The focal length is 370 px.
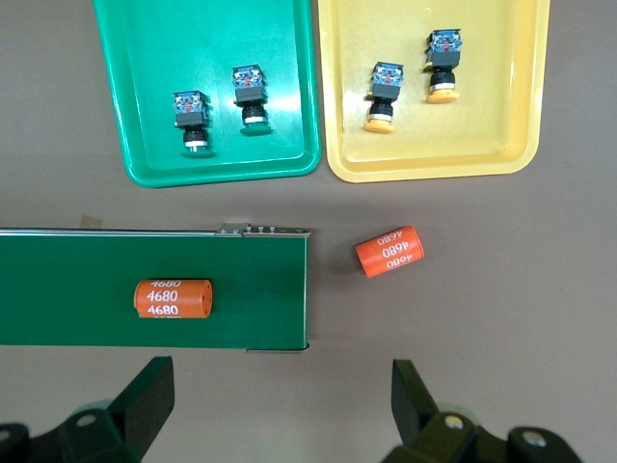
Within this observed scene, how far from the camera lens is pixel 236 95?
1.475 feet

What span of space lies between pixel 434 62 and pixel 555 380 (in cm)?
50.5

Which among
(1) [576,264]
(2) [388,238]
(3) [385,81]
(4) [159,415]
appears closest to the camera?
(4) [159,415]

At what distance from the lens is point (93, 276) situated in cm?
46.1

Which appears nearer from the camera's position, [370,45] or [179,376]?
[370,45]

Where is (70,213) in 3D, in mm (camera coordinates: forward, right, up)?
(515, -334, 27)

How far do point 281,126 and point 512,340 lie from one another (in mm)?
456

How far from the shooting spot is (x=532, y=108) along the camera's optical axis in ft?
1.479

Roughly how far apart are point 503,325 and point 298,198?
0.356m

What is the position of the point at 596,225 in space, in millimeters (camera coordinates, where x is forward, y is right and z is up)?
(512, 395, 11)

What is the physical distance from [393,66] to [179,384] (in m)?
0.545

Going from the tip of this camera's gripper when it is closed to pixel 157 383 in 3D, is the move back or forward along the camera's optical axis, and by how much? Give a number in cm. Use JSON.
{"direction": "back", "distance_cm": 2.9}

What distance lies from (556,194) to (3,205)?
0.761m

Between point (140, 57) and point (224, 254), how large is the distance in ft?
0.890

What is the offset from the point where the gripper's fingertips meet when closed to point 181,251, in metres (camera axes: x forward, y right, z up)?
(0.290, -0.147, 0.038)

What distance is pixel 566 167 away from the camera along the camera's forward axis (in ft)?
1.620

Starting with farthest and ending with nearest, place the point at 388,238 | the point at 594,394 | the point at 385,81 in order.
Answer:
the point at 594,394 > the point at 388,238 > the point at 385,81

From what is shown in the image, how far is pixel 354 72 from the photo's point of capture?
0.469 m

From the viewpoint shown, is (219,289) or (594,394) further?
(594,394)

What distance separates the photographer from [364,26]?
0.456 metres

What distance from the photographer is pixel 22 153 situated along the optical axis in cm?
49.6

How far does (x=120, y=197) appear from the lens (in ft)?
1.672

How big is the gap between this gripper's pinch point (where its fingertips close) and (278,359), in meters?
0.423

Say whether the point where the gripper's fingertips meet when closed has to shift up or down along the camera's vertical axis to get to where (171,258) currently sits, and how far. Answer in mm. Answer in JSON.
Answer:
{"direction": "up", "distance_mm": 28}

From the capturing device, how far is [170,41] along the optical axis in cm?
46.3

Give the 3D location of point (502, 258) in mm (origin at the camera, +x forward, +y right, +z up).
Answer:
(524, 271, -37)

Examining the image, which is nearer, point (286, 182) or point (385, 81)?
point (385, 81)
